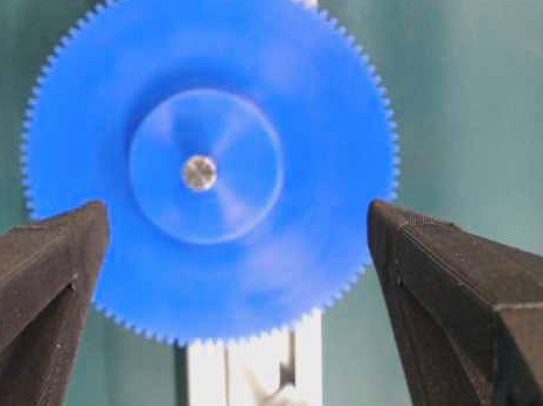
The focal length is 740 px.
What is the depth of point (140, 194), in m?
0.286
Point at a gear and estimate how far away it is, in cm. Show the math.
Pixel: (207, 105)
Endpoints: (104, 6), (322, 306)
Size in the image = sqrt((322 - 104)^2 + (306 - 6)^2) = 371 px
Real size: about 14.6 cm
Depth = focal length * real size / size in the image = 740 * 14.6 / 371 = 29.1 cm
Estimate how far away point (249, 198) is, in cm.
28.6
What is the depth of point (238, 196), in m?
0.285
